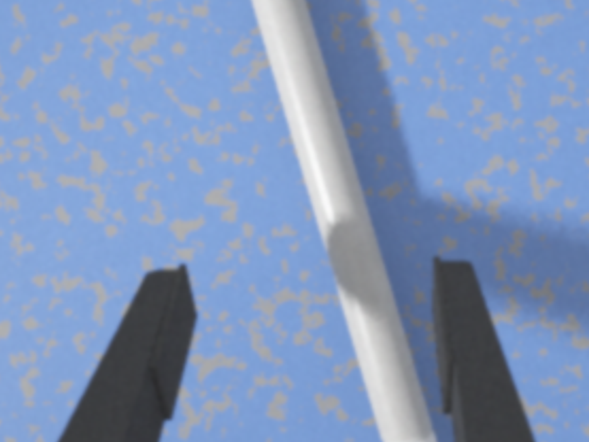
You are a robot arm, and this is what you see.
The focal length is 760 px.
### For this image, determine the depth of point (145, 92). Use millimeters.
133 millimeters

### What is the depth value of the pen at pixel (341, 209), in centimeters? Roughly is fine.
12 centimeters

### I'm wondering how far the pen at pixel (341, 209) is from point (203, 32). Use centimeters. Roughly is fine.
4 centimeters

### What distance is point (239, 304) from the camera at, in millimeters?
133 millimeters

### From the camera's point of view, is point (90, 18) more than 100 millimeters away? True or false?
true

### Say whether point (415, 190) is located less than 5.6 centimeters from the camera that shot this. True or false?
false

